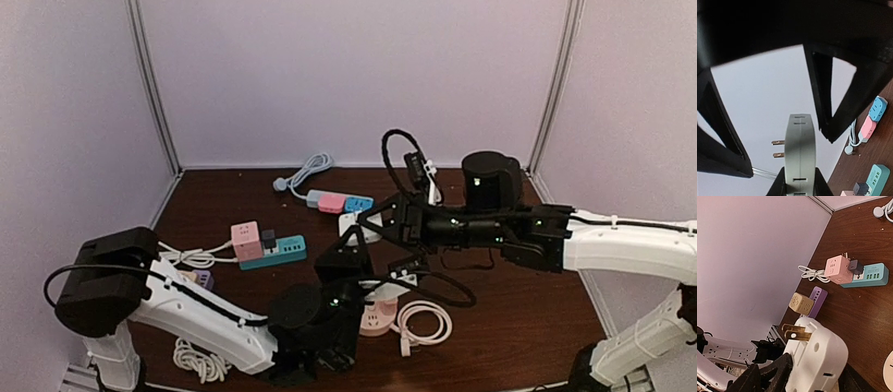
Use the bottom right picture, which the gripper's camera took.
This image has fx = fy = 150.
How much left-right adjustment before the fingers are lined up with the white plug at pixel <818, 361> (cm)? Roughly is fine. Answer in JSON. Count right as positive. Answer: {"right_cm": 1}
